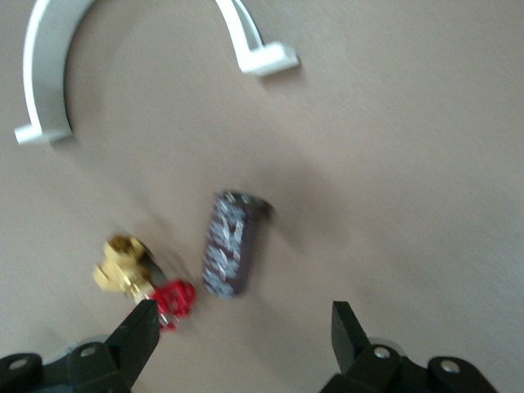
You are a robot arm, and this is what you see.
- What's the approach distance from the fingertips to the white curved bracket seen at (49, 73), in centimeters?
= 6.5
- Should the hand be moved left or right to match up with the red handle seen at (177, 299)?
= left
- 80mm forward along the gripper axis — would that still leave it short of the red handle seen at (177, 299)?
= Nope.
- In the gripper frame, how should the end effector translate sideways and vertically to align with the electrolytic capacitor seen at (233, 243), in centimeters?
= 0.8 to the left, 3.5 up
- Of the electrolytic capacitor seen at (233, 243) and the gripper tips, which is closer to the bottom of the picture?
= The gripper tips.
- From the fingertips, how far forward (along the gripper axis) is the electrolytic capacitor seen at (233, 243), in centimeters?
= 2.4
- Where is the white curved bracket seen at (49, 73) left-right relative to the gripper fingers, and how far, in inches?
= 5.4 to the left
